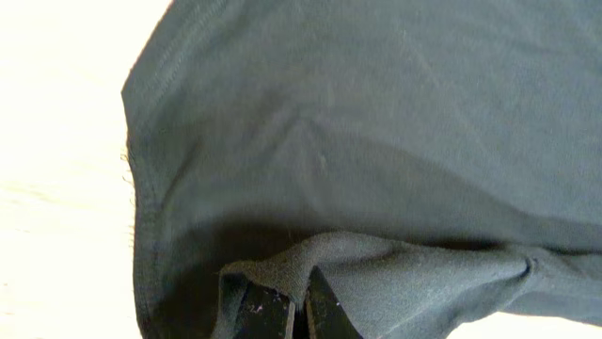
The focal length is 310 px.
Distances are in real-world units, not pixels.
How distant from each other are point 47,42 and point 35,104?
0.032m

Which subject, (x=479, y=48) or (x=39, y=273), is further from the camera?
(x=479, y=48)

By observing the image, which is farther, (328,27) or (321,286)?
(328,27)

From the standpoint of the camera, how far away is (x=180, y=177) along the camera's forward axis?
16.9 centimetres

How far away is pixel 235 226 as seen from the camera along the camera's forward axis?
0.179m

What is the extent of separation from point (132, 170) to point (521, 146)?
259 mm

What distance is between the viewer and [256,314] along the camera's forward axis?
0.205 feet

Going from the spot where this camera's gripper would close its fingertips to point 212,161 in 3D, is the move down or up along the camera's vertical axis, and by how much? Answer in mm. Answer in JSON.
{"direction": "up", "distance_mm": 39}

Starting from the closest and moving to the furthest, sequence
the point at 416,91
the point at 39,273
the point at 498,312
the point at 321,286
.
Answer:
the point at 321,286 → the point at 39,273 → the point at 416,91 → the point at 498,312

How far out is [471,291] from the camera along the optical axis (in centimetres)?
20.9

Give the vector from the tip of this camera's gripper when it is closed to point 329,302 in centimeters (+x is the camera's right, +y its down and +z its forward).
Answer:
(0.7, -0.4, -2.8)

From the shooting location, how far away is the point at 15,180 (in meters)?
0.154

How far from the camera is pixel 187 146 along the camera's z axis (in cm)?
17.0

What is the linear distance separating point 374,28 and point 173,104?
133 mm

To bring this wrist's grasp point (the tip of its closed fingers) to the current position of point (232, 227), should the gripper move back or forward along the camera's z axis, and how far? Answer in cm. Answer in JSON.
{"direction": "forward", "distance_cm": 8.3}

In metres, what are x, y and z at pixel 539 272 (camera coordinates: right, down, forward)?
(0.170, 0.073, 0.217)

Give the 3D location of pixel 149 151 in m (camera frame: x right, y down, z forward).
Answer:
(-0.083, -0.010, 0.166)

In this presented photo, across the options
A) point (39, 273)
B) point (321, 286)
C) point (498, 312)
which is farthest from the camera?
point (498, 312)

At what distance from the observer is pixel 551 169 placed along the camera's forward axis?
0.746 ft

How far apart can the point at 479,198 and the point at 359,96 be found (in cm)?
11.3

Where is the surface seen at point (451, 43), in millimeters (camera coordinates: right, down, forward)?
(103, -87, 208)

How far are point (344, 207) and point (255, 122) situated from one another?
7.6 centimetres

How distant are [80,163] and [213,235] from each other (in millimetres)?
80

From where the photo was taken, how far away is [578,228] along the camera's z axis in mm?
234

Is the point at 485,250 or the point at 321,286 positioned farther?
the point at 485,250

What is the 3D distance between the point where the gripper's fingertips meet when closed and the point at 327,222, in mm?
97

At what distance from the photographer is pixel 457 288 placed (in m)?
0.204
